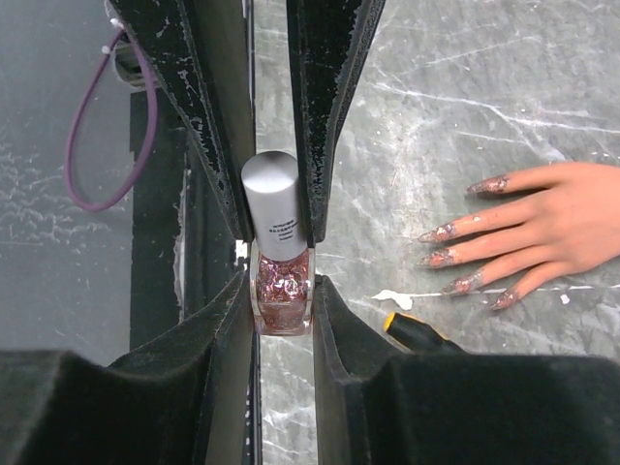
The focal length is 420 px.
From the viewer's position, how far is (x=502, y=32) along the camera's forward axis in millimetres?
385

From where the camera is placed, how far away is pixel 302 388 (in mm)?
363

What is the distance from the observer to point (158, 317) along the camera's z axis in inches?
15.41

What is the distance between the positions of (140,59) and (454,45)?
31.4 centimetres

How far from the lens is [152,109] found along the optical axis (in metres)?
0.42

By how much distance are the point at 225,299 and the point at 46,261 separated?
0.39m

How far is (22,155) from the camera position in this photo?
1.479 feet

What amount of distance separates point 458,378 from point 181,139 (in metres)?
0.42

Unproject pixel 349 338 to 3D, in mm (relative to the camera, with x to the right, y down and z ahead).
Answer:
(8, 22, 89)

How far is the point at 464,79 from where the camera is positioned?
38.4cm

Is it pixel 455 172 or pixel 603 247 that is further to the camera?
pixel 455 172

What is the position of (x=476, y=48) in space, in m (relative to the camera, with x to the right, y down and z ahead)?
(0.153, -0.169, 0.387)

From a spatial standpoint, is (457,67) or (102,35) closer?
(457,67)

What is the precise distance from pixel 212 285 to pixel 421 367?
0.37 meters

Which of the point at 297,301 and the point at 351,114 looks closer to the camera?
the point at 297,301

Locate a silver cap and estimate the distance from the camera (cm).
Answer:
(273, 194), 10.5 cm

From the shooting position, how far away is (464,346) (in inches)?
13.65

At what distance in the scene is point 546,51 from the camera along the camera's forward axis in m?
0.38
